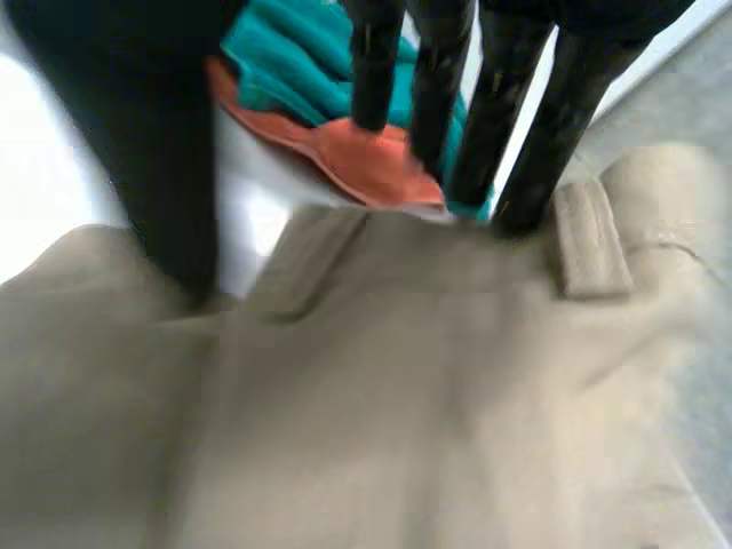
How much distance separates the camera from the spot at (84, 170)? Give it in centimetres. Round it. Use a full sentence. The depth of the spot at (84, 170) is 21 cm.
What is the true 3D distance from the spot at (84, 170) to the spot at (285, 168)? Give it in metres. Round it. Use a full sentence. The distance of the spot at (84, 170) from the spot at (285, 168) is about 0.14 m.
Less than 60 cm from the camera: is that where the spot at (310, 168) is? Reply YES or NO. YES.
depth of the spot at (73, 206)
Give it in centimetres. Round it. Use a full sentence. The spot at (73, 206) appears at a camera distance of 20 cm.
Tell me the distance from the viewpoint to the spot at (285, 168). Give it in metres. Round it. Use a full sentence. The spot at (285, 168) is at a depth of 0.32 m.
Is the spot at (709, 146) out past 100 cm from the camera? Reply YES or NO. NO.
